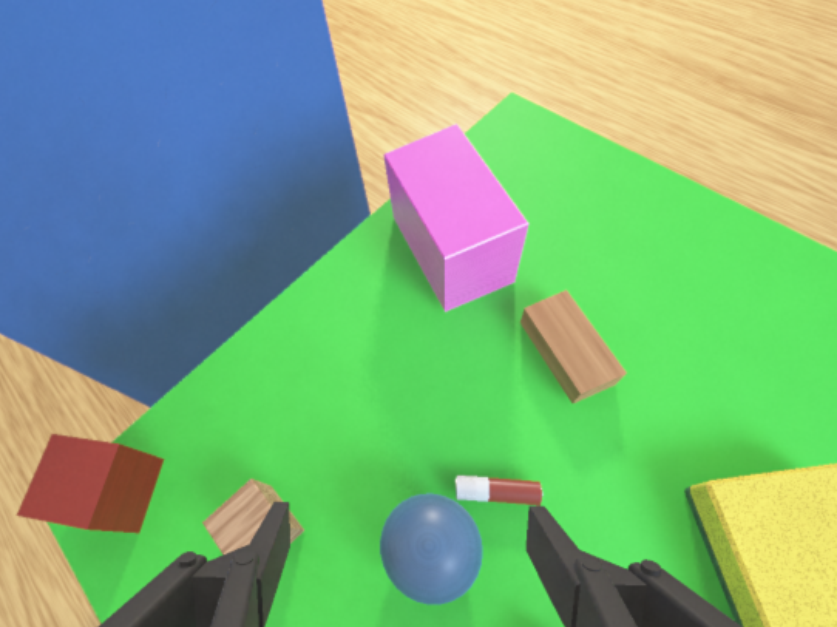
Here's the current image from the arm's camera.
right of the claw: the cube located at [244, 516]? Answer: No
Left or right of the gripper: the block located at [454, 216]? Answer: right
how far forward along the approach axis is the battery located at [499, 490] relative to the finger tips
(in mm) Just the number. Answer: 117
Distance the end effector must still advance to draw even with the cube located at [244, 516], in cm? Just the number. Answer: 10.5
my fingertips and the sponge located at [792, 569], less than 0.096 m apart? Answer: No
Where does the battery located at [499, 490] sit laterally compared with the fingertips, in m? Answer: 0.063 right
